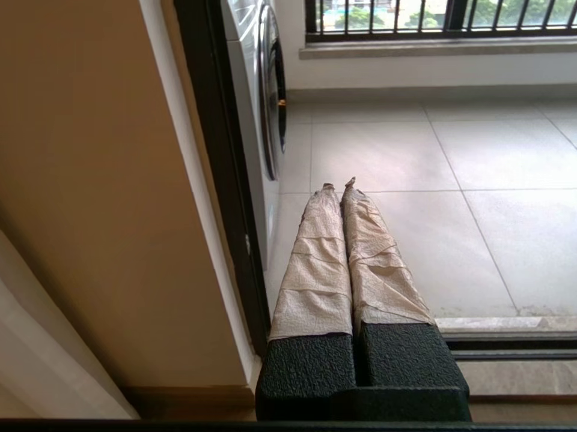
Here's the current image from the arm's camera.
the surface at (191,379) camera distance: 0.931 m
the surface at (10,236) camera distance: 0.662 m
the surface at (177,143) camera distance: 0.515 m
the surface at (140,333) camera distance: 0.818 m
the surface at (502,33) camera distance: 2.040 m
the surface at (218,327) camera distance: 0.777 m
